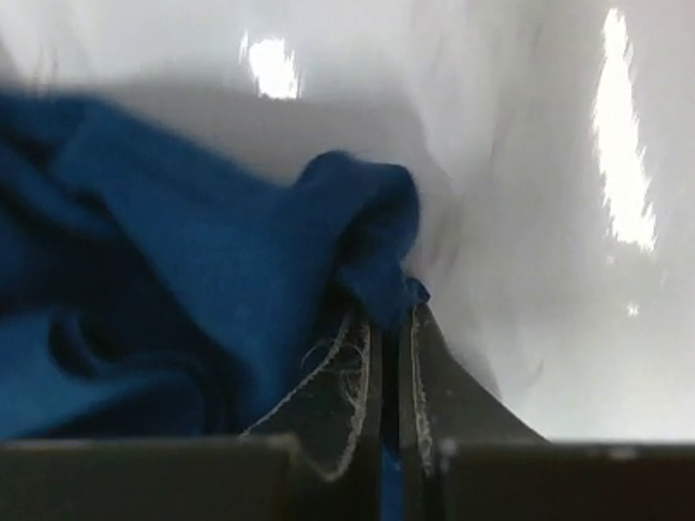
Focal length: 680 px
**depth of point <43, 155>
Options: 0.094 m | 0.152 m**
0.152 m

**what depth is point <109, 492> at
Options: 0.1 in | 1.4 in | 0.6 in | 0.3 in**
1.4 in

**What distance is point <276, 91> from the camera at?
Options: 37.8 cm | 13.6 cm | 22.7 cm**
13.6 cm

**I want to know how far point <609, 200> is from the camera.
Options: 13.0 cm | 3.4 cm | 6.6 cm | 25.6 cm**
13.0 cm

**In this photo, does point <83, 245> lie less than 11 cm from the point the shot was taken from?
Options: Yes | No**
No

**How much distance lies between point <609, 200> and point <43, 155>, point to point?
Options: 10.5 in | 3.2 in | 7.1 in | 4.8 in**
4.8 in

